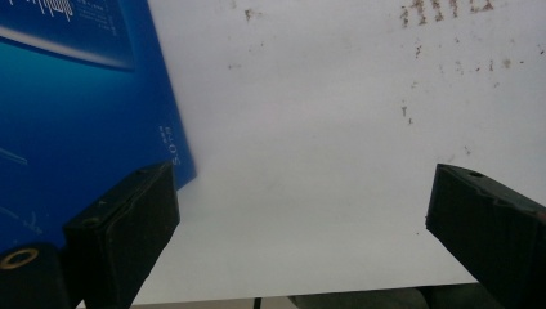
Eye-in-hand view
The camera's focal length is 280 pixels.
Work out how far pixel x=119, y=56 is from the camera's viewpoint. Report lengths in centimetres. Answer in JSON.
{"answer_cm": 17.8}
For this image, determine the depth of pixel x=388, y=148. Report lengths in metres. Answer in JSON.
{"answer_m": 0.229}
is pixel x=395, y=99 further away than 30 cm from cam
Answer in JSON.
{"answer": false}
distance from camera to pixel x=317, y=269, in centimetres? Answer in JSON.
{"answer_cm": 26.4}
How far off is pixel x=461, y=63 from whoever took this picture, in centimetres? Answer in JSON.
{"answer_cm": 20.7}
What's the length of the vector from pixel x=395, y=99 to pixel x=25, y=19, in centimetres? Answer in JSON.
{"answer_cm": 22.9}
